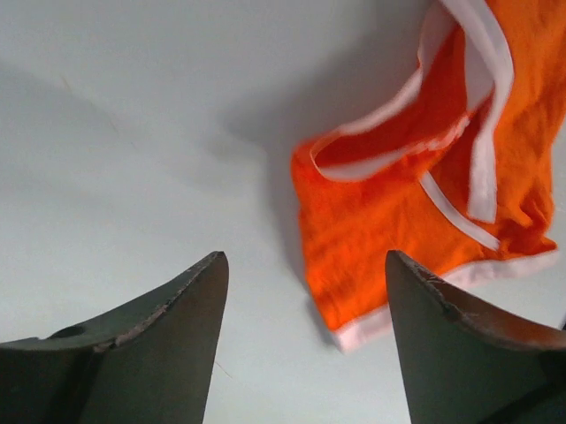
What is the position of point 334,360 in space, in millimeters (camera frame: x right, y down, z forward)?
(39, 110, 279)

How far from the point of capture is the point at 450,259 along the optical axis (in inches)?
10.87

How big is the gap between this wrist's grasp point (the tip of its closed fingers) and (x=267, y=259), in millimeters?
107

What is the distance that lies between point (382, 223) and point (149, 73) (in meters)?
0.172

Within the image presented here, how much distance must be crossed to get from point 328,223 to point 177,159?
0.100 metres

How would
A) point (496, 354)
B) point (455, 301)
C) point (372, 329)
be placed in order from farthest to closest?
point (372, 329) → point (455, 301) → point (496, 354)

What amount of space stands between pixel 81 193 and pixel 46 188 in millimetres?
18

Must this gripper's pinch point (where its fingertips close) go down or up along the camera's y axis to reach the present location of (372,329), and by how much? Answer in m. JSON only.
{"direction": "down", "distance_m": 0.068}

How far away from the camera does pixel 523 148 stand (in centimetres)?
25.1

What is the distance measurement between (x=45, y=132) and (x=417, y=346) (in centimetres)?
21.5

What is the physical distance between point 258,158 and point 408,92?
10.1 cm

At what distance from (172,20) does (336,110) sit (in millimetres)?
108

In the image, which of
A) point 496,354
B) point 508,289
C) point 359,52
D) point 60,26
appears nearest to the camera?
point 496,354

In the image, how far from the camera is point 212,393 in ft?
0.863

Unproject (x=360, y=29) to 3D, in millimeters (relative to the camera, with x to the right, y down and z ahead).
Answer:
(49, -116, 237)

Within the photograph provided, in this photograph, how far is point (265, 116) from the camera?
0.774 ft

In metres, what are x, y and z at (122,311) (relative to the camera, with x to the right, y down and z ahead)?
(-0.037, 0.023, 0.091)

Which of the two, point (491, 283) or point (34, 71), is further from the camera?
point (491, 283)

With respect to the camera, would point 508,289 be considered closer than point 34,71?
No

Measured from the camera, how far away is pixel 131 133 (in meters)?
0.223

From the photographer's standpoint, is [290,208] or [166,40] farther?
[290,208]

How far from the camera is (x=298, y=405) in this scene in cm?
27.9

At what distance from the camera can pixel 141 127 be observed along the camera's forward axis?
8.79 inches

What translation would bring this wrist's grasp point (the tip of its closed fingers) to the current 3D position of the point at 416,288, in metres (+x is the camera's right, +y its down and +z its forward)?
(0.028, 0.002, -0.045)

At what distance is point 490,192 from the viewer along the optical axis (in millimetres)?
249

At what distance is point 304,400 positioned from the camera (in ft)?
0.917

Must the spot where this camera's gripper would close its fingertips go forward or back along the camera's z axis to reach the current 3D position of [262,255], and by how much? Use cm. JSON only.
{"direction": "forward", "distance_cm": 10.3}
